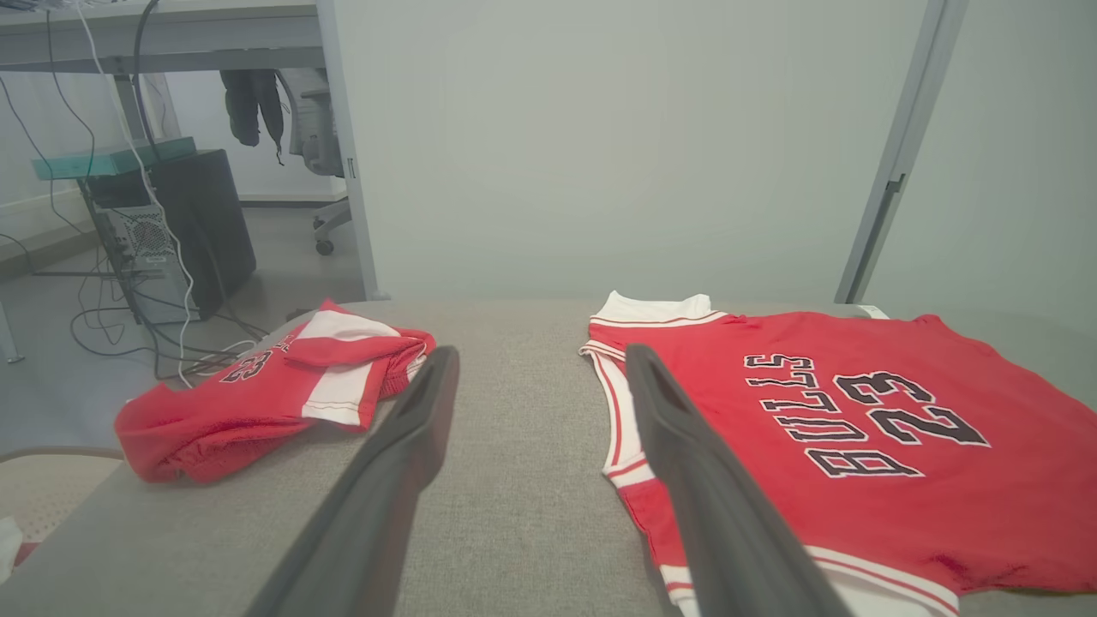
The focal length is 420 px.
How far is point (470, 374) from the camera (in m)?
0.381
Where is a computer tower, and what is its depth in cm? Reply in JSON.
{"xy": [192, 178], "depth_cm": 127.0}
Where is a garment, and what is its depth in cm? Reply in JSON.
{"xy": [344, 362], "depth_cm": 33.0}
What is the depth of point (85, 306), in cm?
138.0
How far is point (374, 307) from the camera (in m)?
0.557
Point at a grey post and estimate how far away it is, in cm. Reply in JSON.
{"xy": [920, 78], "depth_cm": 68.9}
